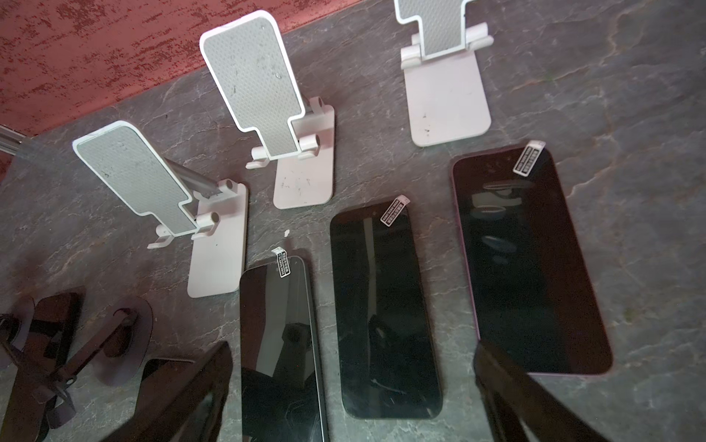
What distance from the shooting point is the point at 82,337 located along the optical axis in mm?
293

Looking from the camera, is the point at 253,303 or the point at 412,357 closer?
the point at 412,357

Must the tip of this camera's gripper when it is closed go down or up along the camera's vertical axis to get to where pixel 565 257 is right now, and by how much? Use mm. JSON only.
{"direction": "up", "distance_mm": 24}

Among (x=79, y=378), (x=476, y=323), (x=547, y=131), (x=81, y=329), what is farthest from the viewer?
(x=81, y=329)

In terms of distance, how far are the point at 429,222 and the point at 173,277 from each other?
282mm

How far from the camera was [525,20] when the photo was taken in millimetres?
239

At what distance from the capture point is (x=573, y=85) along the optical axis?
20.6 cm

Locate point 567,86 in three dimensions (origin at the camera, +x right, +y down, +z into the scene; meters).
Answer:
(0.184, -0.100, 0.207)

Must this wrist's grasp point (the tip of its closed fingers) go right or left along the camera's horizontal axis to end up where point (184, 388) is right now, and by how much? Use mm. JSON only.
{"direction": "left", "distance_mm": 46}

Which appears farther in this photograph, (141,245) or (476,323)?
(141,245)

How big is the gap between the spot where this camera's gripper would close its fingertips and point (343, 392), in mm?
116

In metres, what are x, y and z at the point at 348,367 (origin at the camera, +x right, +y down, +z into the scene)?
(0.000, 0.109, 0.188)

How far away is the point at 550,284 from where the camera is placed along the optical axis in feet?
0.53

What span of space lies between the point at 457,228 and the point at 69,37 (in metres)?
0.60

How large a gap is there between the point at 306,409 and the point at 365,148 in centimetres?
21.6

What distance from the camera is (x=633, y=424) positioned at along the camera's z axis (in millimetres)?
139

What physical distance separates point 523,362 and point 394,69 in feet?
0.88

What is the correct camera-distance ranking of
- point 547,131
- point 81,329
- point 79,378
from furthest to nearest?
1. point 81,329
2. point 79,378
3. point 547,131

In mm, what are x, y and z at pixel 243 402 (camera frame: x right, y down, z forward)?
(-87, 145, 205)

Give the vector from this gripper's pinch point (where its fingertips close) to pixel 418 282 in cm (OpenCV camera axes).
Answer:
(5.4, -0.2, 9.5)

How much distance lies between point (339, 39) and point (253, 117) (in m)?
0.18

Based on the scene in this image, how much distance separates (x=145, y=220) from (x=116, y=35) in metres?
0.28

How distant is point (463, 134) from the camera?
8.49 inches

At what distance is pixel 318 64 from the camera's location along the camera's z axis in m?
0.31

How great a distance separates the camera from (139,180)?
0.20m

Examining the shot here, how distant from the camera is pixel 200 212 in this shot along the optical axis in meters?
0.29

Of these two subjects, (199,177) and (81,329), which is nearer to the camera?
(199,177)
